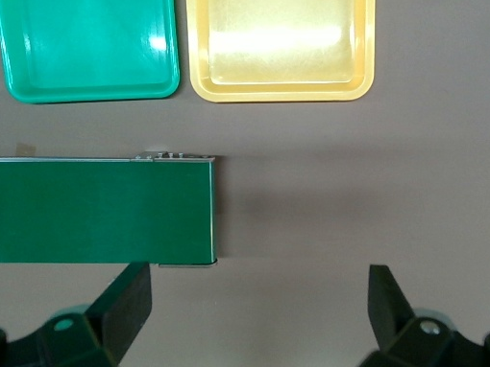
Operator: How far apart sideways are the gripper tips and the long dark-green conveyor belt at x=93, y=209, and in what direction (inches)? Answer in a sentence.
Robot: The side-to-side move that centers the gripper on the long dark-green conveyor belt at x=93, y=209 is 10.1 in to the left.
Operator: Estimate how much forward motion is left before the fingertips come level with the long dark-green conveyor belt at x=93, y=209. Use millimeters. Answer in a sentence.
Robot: The axial distance from the jaws to the long dark-green conveyor belt at x=93, y=209 is 347 mm.
